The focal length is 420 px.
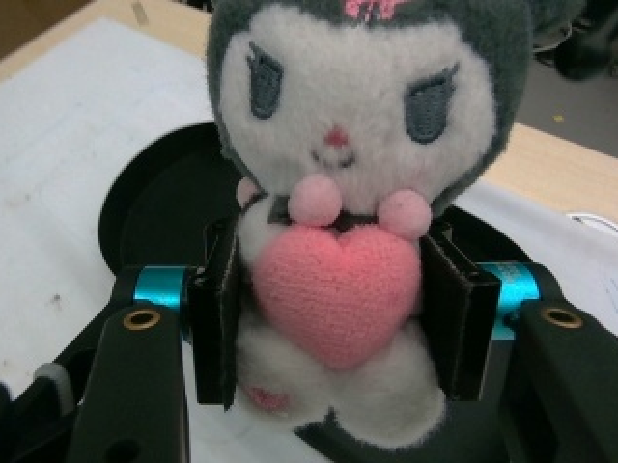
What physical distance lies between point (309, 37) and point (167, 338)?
0.053m

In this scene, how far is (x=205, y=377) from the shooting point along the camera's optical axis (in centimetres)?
7.5

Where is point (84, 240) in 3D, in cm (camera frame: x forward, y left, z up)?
(30.6, 17.0, -0.7)

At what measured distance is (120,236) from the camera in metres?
0.295

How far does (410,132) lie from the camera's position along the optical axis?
0.074 metres

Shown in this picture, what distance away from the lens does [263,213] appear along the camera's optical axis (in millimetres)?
86

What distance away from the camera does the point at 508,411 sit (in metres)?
0.073

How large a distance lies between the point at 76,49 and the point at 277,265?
0.514 metres

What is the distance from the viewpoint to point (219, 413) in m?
0.231

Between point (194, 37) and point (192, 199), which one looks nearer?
point (192, 199)

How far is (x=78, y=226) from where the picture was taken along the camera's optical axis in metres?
0.314

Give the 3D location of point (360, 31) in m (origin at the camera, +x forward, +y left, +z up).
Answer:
(0.068, -0.008, 0.032)

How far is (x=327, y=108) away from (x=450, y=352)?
49 millimetres

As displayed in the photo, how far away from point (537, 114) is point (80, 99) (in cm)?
123.0

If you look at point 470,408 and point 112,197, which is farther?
point 112,197

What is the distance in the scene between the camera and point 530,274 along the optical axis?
0.271 feet

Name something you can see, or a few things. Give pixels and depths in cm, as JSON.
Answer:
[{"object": "small plush toy", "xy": [354, 193], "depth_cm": 8.1}]

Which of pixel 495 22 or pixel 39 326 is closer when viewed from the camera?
pixel 495 22
